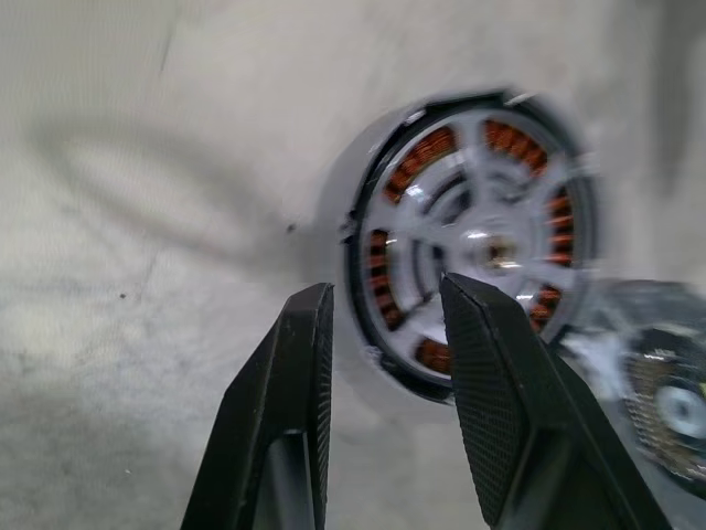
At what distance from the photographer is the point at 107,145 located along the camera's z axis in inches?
4.98

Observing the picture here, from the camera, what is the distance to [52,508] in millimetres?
130

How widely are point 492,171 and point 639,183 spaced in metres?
0.118

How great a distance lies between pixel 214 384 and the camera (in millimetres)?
144

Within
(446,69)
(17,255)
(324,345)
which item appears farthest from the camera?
(446,69)

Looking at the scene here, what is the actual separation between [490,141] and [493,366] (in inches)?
3.67

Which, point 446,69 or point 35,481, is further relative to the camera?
point 446,69

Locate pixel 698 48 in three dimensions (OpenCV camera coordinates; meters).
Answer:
(0.176, -0.109, 0.215)

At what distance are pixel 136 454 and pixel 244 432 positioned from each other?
101 millimetres

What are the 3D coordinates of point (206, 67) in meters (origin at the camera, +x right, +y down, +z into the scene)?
(-0.044, -0.062, 0.134)

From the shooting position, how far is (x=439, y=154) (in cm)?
13.5

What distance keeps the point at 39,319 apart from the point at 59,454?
0.042 m

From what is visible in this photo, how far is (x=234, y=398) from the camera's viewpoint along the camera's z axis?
6.7 centimetres

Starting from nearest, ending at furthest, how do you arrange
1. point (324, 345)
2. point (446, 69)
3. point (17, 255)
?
point (324, 345) → point (17, 255) → point (446, 69)

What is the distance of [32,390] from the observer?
125 mm

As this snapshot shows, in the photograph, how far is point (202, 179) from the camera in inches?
5.41

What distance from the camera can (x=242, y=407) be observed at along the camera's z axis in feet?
0.212

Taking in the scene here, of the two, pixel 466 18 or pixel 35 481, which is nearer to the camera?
pixel 35 481

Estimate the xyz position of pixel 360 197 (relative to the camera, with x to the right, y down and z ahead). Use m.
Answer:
(0.004, -0.022, 0.141)

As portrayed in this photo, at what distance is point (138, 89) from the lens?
0.420ft

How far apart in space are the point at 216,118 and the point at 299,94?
1.15 inches

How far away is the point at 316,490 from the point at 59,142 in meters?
0.118

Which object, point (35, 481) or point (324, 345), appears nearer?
point (324, 345)
